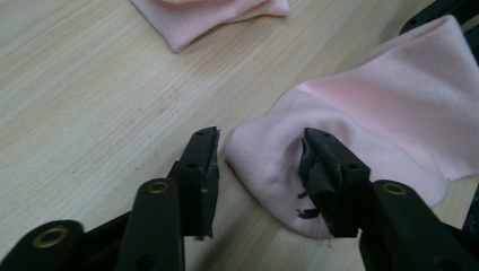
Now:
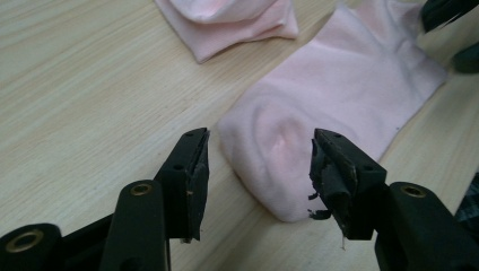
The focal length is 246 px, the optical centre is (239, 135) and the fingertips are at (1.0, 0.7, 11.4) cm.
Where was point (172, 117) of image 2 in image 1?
[148, 122]
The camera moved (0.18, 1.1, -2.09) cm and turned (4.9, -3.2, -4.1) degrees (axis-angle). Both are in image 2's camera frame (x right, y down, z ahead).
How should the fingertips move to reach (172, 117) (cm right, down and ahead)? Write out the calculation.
Same point in image 1: (148, 122)
Lens distortion: small
Without the rotation = (148, 122) rotated by (-4.9, 3.2, 4.1) degrees = (164, 137)
Shift in y = 137 - 117 = 20 px
Pixels from centre = 137 - 135 = 2 px
Depth = (focal length * move down - pixels from centre * move ahead) / shift = (246 * 1.1 - 2 * (-2.09)) / 20 = (270.6 - (-4.18)) / 20 = 274.78 / 20 = 13.7 cm
Right of the camera = (x - centre x) * depth / focal length = (172 - 239) * 13.7 / 246 = -3.7 cm
Down from the camera = (y - centre y) * depth / focal length = (117 - 135) * 13.7 / 246 = -1.0 cm
Offset = (right, down, depth) - fingertips = (-3.7, -1.0, 13.7) - (1.0, 0.7, 11.4) = (-4.7, -1.7, 2.3) cm
Between the fingers? no
